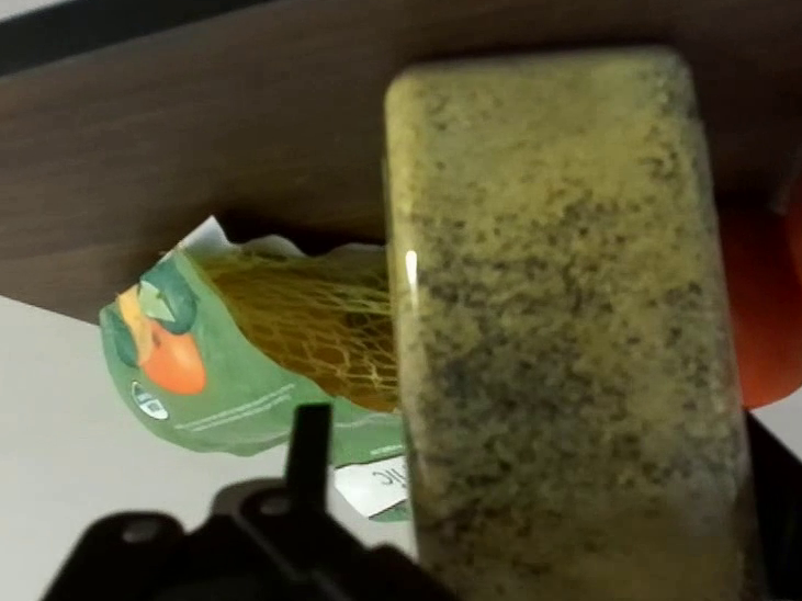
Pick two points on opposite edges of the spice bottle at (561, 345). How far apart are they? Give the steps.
Physical size ≈ 5.8 cm
Endpoints: (397, 362), (730, 329)
Size in pixels = √((730 − 397)² + (362 − 329)²) = 335 px
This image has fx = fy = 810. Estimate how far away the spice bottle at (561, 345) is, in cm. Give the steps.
Depth = focal length × physical size ÷ size in pixels = 810 × 5.8 ÷ 335 = 14.0 cm
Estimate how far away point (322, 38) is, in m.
0.142
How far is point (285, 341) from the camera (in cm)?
22.4
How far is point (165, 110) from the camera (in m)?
0.163
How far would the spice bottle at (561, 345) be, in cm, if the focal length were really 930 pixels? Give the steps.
Depth = focal length × physical size ÷ size in pixels = 930 × 5.8 ÷ 335 = 16.1 cm
